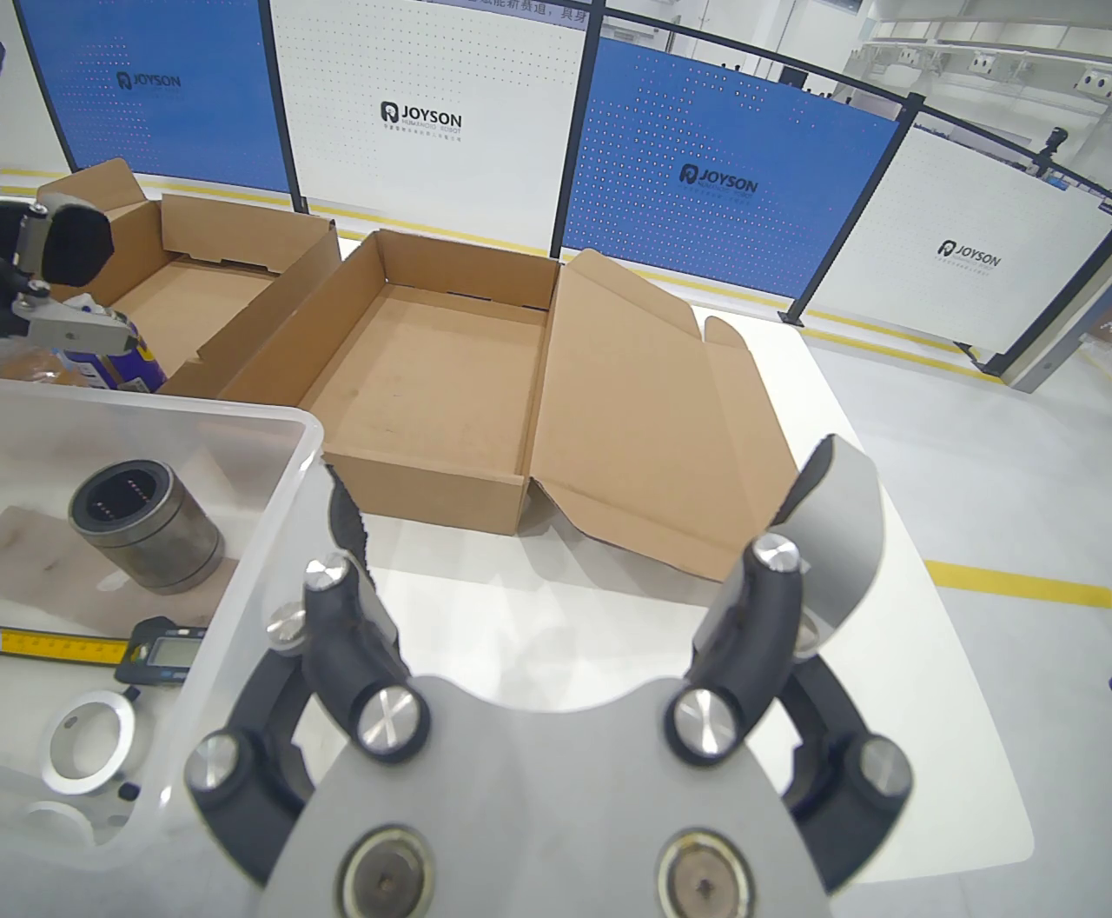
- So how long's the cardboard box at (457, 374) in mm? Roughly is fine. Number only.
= 483
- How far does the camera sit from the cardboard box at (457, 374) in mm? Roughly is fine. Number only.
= 416
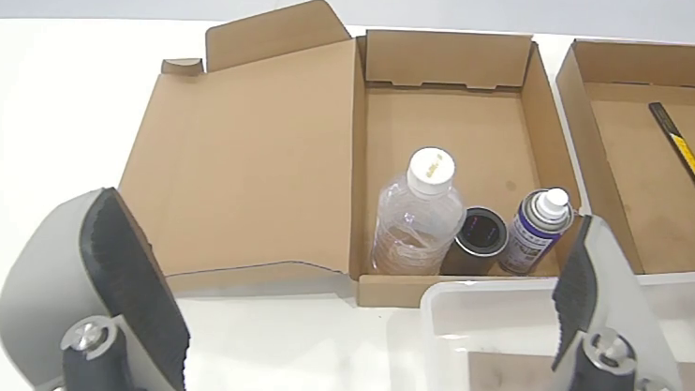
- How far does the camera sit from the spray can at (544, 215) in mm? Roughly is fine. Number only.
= 369
